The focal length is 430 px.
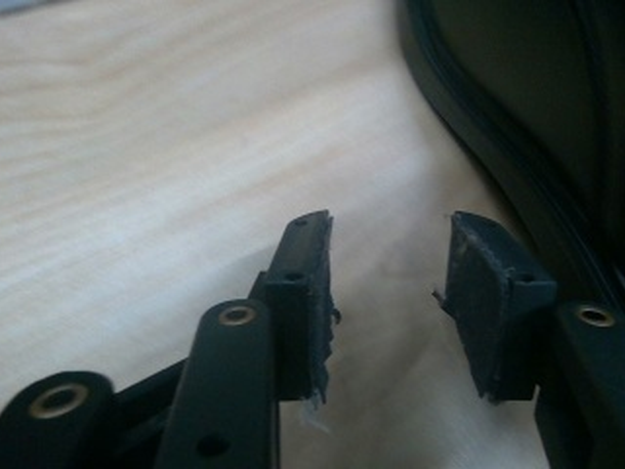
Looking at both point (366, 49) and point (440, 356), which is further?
point (366, 49)

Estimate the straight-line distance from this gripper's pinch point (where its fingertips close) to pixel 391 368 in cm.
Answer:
3.0

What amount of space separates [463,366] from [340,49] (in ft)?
0.400

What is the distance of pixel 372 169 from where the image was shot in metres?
0.139

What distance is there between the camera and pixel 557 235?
0.327 feet

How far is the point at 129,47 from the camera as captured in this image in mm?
160

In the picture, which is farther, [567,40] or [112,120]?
[112,120]

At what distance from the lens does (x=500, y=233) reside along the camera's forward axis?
8.7 cm

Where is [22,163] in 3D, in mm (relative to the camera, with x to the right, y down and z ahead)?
(-90, -22, 140)

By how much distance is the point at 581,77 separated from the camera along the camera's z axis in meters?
0.089

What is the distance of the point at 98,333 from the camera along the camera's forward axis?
117 mm

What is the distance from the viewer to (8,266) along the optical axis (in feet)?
0.412

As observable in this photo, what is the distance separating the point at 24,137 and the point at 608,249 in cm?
17.2

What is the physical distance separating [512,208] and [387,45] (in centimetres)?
8.2

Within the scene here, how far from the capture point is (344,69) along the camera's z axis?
0.515 ft

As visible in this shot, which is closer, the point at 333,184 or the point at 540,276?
the point at 540,276

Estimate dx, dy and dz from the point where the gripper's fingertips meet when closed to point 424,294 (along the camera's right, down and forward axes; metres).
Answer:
(0.012, 0.010, 0.008)

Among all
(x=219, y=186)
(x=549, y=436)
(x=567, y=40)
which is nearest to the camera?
(x=549, y=436)

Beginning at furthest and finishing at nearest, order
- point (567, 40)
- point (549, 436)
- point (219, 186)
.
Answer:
point (219, 186)
point (567, 40)
point (549, 436)

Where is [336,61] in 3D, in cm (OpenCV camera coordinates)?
(0.9, -6.5, 15.8)

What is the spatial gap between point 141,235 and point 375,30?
0.116 metres

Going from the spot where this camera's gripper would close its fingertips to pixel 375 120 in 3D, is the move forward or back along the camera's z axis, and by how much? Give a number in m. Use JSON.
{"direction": "forward", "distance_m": 0.035}

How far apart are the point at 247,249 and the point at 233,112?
52 mm

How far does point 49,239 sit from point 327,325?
9.0cm

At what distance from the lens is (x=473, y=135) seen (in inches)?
5.07

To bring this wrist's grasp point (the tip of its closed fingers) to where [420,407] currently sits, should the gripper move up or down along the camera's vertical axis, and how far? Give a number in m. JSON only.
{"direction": "down", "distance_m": 0.039}

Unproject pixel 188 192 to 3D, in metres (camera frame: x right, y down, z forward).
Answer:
(-0.038, -0.013, 0.135)
